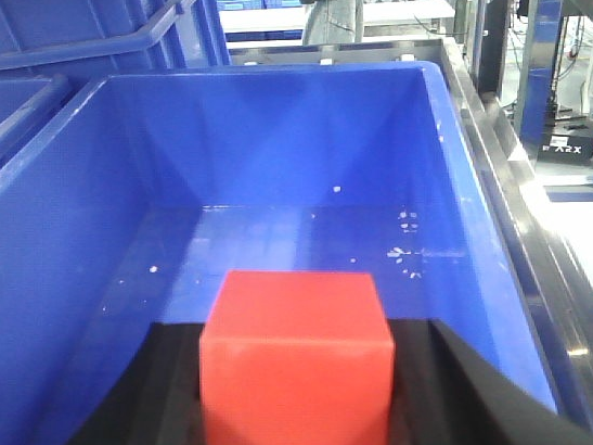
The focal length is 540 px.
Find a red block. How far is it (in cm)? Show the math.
Position in the image: (297, 377)
Opposite edges: (200, 380), (392, 380)
Span in the image = 392 − 200 = 192 px
Real span ≈ 3.4 cm
Depth = focal length × real span ÷ span in the image = 540 × 3.4 ÷ 192 = 9.6 cm
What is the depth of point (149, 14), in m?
0.599
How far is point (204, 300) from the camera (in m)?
0.517
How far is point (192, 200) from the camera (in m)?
0.637
